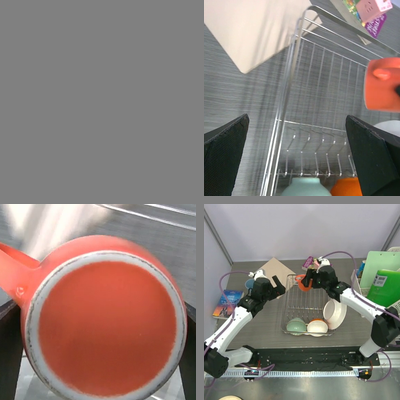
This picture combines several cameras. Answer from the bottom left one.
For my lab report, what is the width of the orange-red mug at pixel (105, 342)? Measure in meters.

I'd say 0.057 meters.

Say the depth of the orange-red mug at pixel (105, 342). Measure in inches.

The camera is 3.7 inches from the orange-red mug at pixel (105, 342).

